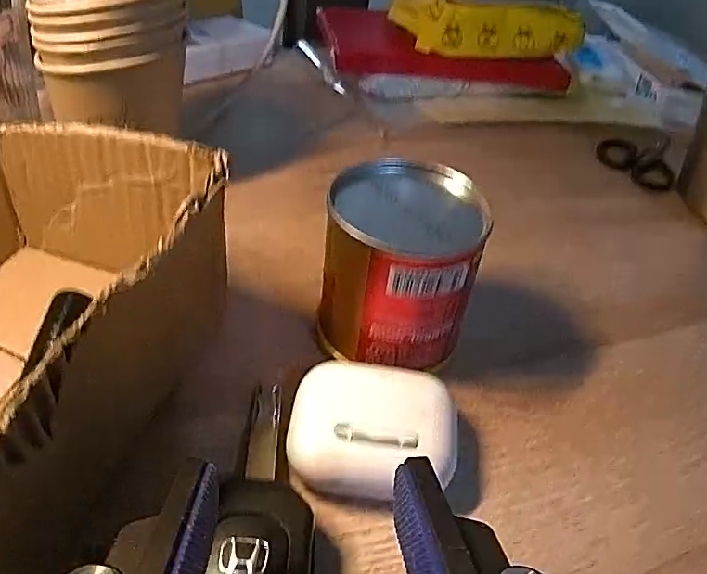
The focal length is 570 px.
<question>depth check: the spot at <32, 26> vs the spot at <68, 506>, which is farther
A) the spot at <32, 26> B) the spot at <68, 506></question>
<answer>A) the spot at <32, 26></answer>
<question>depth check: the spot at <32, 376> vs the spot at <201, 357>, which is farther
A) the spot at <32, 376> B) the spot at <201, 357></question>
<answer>B) the spot at <201, 357></answer>
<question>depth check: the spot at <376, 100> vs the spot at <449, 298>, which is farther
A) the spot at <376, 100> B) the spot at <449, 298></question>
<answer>A) the spot at <376, 100></answer>
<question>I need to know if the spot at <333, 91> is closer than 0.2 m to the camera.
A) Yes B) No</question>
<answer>B) No</answer>
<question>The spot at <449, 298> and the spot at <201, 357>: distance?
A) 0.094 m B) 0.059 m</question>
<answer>A) 0.094 m</answer>
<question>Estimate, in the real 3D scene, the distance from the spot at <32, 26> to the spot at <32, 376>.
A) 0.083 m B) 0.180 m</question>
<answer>B) 0.180 m</answer>
